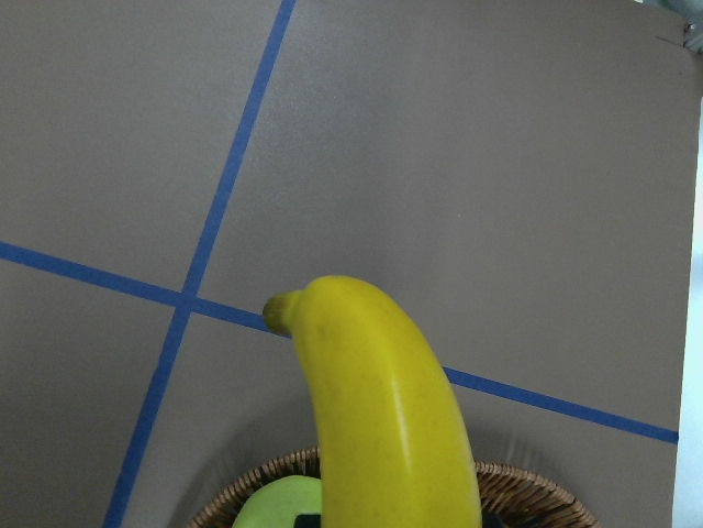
Q1. Which sits in front relative to the camera, the point at (499, 63) or the point at (120, 352)?
A1. point at (120, 352)

Q2. What's the camera's distance to the point at (144, 134) (cm)? Round it. Leave out the unit.
A2. 35

Q3. how far is the point at (120, 352) from the point at (308, 89) in real life
Answer in cm. Round it. Leave out the unit.
A3. 23

